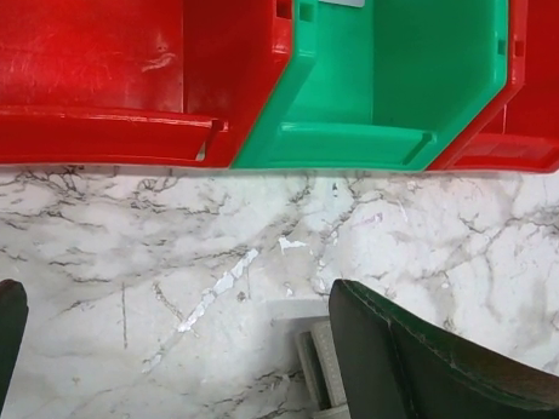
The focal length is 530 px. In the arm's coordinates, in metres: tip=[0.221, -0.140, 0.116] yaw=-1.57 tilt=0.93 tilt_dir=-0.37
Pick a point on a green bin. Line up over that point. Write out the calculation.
Green bin: at (394, 74)
Going straight down, the gripper lands at: (87, 259)
Error right in the image ≈ 0.166 m
Error up in the image ≈ 0.099 m
Image right, in the arm's axes = (cos(yaw), sin(yaw)) = (cos(-1.57), sin(-1.57)) = (0.001, -1.000)
Image up, in the arm's axes = (-sin(yaw), cos(yaw)) = (1.000, 0.001)
Move = error right × image right + error up × image up = 0.166 × (0.001, -1.000) + 0.099 × (1.000, 0.001) = (0.099, -0.166) m
Goal = tip + move = (0.221, -0.140) + (0.099, -0.166) = (0.320, -0.306) m
Length of the move = √(0.099² + (-0.166)²) = 0.193 m
Lined up before the move (within 0.02 m)? 0.193 ≥ 0.02, so no
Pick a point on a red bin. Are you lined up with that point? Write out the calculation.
Red bin: at (108, 46)
Going straight down, the gripper lands at: (87, 259)
Error right in the image ≈ 0.008 m
Error up in the image ≈ 0.098 m
Image right, in the arm's axes = (cos(yaw), sin(yaw)) = (cos(-1.57), sin(-1.57)) = (0.001, -1.000)
Image up, in the arm's axes = (-sin(yaw), cos(yaw)) = (1.000, 0.001)
Move = error right × image right + error up × image up = 0.008 × (0.001, -1.000) + 0.098 × (1.000, 0.001) = (0.098, -0.008) m
Goal = tip + move = (0.221, -0.140) + (0.098, -0.008) = (0.319, -0.148) m
Length of the move = √(0.098² + (-0.008)²) = 0.098 m
Lined up (within 0.02 m)? 0.098 ≥ 0.02, so no
